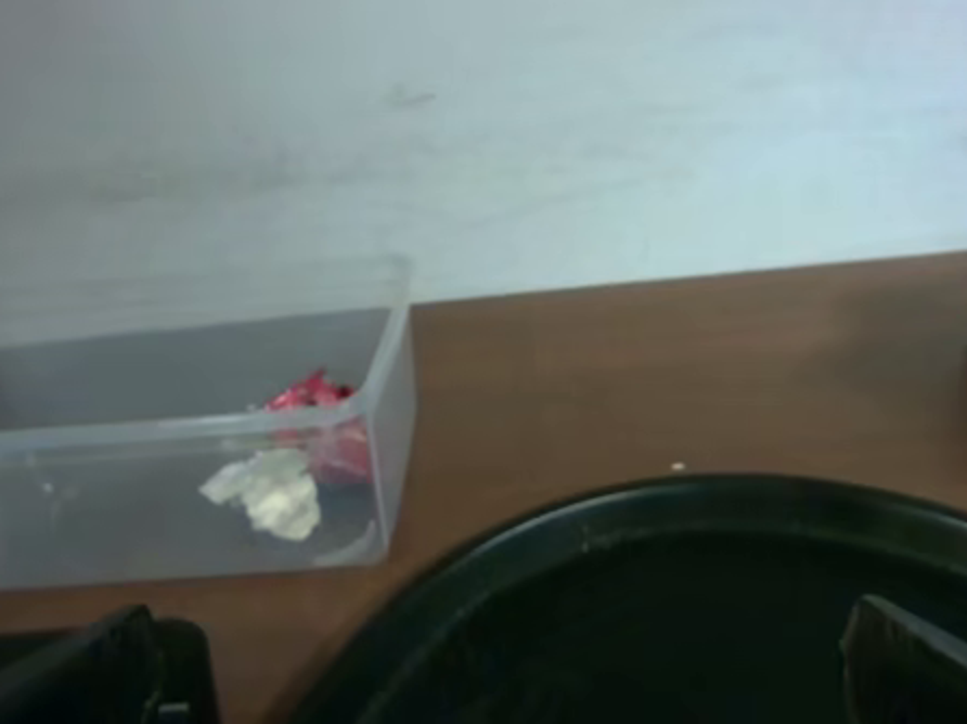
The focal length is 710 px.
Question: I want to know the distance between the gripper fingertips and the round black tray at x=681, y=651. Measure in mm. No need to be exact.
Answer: Roughly 217mm

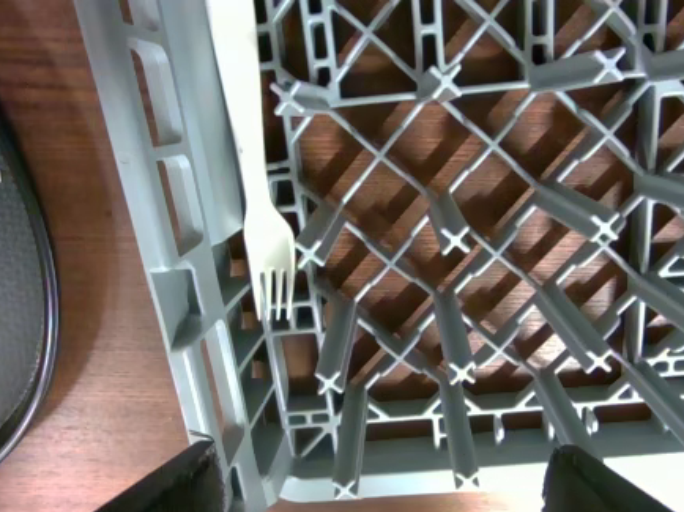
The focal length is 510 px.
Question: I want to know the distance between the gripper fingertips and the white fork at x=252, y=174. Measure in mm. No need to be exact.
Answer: Roughly 180mm

